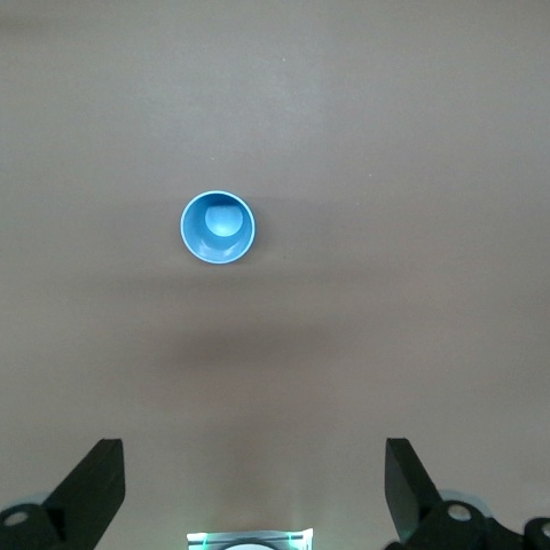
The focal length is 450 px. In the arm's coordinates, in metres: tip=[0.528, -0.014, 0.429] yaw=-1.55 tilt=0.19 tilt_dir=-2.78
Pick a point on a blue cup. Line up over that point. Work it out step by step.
Blue cup: pixel (219, 227)
Going straight down, the gripper lands at: (254, 240)
Offset right in the picture: about -0.044 m
Offset up in the picture: about 0.022 m
Picture right, in the arm's axes = (cos(yaw), sin(yaw)) = (cos(-1.55), sin(-1.55)) = (0.021, -1.000)
Picture up, in the arm's axes = (-sin(yaw), cos(yaw)) = (1.000, 0.021)
Move = offset right * picture right + offset up * picture up = -0.044 * (0.021, -1.000) + 0.022 * (1.000, 0.021) = (0.021, 0.044) m
Target = tip + move = (0.528, -0.014) + (0.021, 0.044) = (0.549, 0.030) m
Distance to move = sqrt(0.021^2 + 0.044^2) = 0.049 m
Lined up before moving (within 0.02 m)? 0.049 >= 0.02, so no
